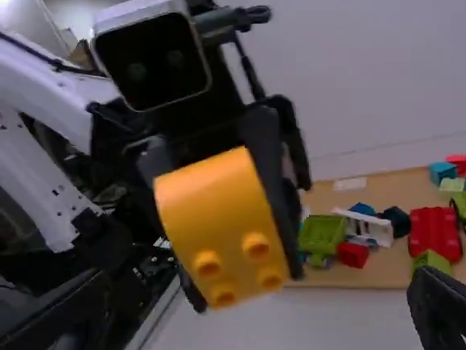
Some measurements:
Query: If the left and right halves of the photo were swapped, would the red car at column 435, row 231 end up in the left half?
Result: yes
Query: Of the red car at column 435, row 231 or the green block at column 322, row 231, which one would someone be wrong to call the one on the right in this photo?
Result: the green block
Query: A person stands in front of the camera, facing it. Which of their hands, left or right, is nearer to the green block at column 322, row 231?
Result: left
